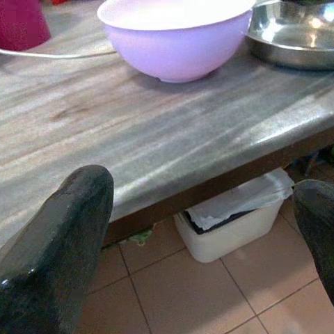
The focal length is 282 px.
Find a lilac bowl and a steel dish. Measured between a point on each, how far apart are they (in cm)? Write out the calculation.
Lilac bowl: at (172, 39), depth ≈ 21.5 cm
Steel dish: at (322, 31), depth ≈ 32.8 cm
Offset in the image plane ≈ 18.1 cm
Depth offset = 32.8 - 21.5 = 11.3 cm
Straight-line distance = √(offset in the image plane² + depth offset²) = √(18.1² + 11.3²) = 21.3 cm
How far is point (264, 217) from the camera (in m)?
0.818
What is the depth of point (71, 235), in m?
0.064
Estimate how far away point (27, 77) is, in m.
0.311
